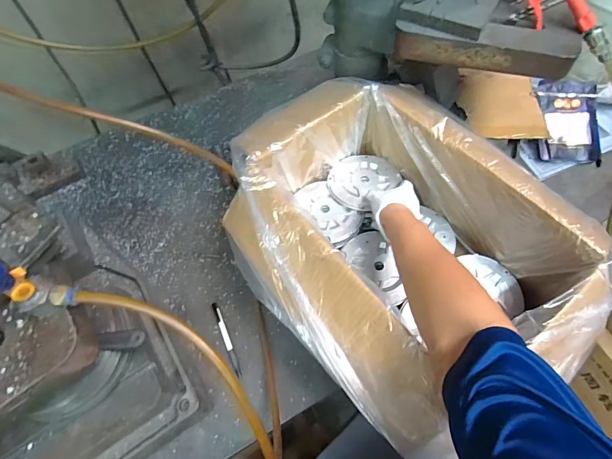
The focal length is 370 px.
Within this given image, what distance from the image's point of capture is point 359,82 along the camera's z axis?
0.627 m

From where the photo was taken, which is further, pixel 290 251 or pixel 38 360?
pixel 290 251

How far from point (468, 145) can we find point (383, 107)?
0.159 metres

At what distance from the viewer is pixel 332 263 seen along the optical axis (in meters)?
0.468

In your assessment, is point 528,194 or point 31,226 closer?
point 31,226

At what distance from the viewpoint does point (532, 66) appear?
0.494 m

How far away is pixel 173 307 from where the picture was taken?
69.1cm

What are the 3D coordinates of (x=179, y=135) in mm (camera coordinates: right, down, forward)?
(-297, -225, 901)

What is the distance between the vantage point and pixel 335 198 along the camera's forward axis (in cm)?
66.2

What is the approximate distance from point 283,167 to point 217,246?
238 millimetres

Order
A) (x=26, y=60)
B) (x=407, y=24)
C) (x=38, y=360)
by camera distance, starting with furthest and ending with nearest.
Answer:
(x=26, y=60), (x=407, y=24), (x=38, y=360)

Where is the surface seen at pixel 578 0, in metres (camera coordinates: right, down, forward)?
(0.375, -0.315, 0.471)

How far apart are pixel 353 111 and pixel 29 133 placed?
92.0 cm

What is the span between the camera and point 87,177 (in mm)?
862

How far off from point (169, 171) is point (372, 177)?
464mm

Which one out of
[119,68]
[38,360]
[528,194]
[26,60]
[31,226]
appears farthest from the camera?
[119,68]

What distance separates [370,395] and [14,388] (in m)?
0.349

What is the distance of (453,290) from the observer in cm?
36.2

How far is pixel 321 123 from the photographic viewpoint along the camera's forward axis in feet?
1.969

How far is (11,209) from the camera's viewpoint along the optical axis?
1.281 feet

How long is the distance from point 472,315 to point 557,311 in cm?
15.7

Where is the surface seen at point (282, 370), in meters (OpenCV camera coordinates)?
(-0.037, 0.237, 0.617)

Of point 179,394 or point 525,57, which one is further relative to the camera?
point 179,394
